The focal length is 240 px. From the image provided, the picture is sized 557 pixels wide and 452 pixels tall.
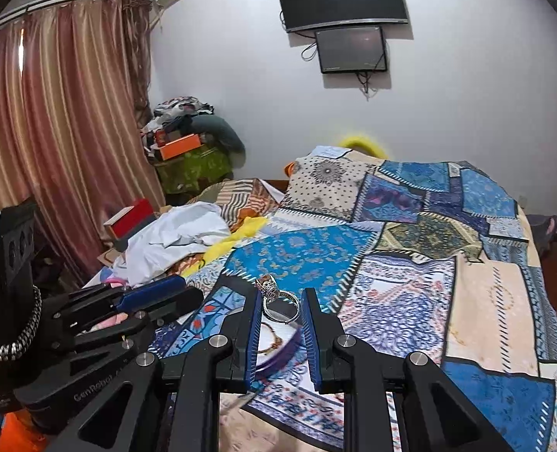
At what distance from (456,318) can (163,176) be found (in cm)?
190.2

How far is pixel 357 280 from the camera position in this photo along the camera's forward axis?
354 mm

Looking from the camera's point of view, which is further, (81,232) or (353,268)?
(81,232)

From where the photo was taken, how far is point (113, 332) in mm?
96

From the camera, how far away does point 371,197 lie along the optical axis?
659 mm

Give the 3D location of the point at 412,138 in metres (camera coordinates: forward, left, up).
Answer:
(1.225, -0.819, 0.548)

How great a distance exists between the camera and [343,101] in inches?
51.19

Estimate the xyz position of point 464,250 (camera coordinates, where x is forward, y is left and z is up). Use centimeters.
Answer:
(33.1, -33.3, -4.0)

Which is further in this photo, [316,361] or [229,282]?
[229,282]

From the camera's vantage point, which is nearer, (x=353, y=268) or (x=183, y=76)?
(x=353, y=268)

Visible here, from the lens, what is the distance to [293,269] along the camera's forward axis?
0.408 m

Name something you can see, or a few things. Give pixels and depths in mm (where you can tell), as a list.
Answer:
- silver ring (281, 304)
- cluttered stand (193, 156): 1518 mm

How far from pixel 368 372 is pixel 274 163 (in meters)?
1.795

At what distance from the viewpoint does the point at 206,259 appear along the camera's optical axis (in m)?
0.563

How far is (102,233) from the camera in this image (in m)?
1.419

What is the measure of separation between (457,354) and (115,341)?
0.310 m

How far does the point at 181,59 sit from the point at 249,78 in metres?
0.730

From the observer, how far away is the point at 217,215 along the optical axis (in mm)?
1040
